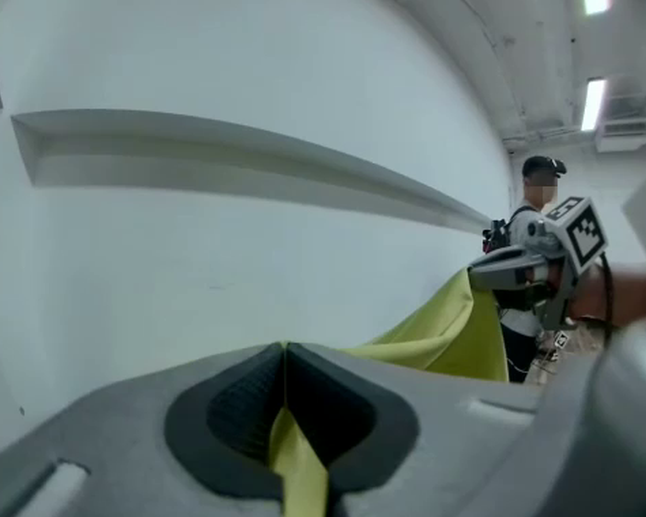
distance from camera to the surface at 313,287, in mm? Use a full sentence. The z-distance from the camera to the surface at 313,287 is 777 mm.
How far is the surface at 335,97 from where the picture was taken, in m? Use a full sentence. Looking through the camera, the surface at 335,97 is about 0.570 m away.
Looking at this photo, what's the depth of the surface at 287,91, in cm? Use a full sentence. From the viewpoint of this photo, the surface at 287,91 is 47.0 cm away.
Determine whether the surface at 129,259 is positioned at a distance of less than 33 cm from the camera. nope
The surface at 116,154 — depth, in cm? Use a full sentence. The surface at 116,154 lies at roughly 34.6 cm from the camera.
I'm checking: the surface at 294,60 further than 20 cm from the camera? yep
